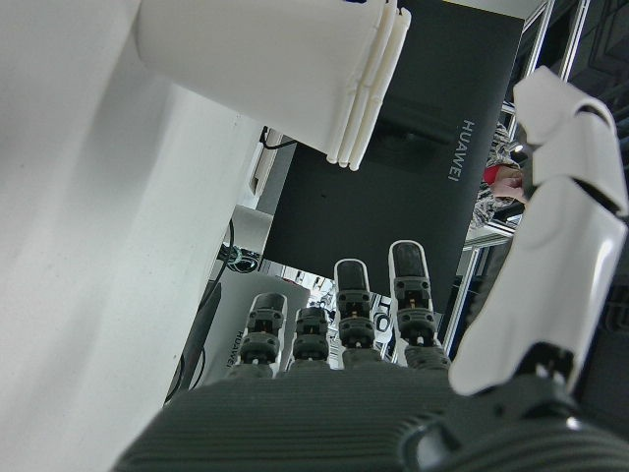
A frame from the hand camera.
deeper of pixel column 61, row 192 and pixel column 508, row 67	pixel column 508, row 67
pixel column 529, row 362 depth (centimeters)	7
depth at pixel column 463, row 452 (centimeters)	7
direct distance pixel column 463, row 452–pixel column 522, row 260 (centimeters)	3
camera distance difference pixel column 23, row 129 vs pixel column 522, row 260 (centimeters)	8
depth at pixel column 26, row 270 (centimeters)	19
